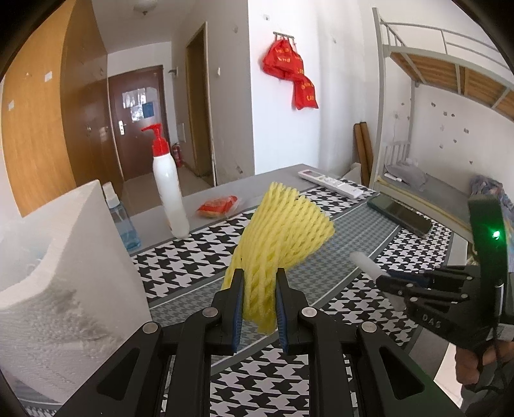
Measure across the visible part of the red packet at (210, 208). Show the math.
True size ~ 7.8 cm
Edges: (197, 212), (235, 203)
Apparent size = sqrt((235 - 197)**2 + (212 - 203)**2) = 39 px
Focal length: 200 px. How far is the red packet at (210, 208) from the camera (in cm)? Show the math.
Distance from the camera = focal length * true size / apparent size = 200 * 7.8 / 39 = 40.0 cm
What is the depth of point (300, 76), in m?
1.139
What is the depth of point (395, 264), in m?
0.253
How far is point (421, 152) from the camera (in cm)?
144.5
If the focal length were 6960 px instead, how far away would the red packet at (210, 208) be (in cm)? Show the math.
Distance from the camera = focal length * true size / apparent size = 6960 * 7.8 / 39 = 1392.0 cm
